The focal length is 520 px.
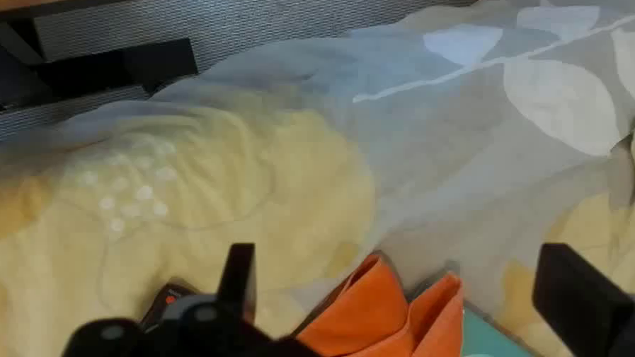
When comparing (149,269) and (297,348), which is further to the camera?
(149,269)

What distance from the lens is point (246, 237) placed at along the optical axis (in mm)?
496

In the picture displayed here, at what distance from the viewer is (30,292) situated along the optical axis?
44.4 centimetres

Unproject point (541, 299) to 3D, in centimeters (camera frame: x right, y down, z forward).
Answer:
(6.7, 3.7, 15.8)

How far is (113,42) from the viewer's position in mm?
1058

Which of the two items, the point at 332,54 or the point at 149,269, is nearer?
the point at 149,269

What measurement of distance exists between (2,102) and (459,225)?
777 mm

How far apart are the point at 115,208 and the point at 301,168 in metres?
0.179

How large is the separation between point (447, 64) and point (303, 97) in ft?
0.572

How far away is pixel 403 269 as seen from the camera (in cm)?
55.9

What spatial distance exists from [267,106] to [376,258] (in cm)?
19.2

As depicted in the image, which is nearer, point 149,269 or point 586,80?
point 149,269

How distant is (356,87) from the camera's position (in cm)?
56.4

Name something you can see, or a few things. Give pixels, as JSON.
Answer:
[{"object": "remote", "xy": [167, 300]}]

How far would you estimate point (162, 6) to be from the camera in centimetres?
108.8

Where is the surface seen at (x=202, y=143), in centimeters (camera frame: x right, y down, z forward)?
(-11.1, -3.4, 49.6)

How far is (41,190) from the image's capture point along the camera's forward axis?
457 millimetres

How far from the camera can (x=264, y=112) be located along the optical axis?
52.2cm
